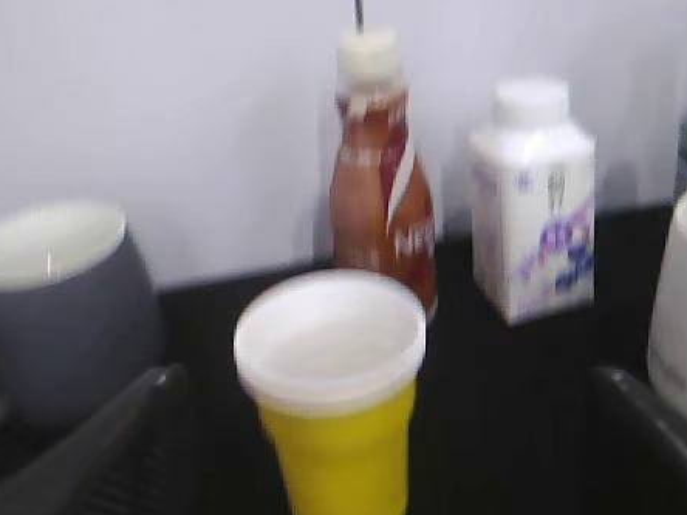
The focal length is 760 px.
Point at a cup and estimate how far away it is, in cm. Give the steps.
Position in the image: (330, 342)
Endpoints: (255, 402), (409, 420)
Size in the image = √((409 - 255)² + (420 - 402)²) = 155 px
Physical size ≈ 5.4 cm
Distance from the camera = focal length × physical size / size in the image = 760 × 5.4 / 155 = 26.5 cm
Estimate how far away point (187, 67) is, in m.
0.429
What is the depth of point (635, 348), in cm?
38.3
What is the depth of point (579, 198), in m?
0.398
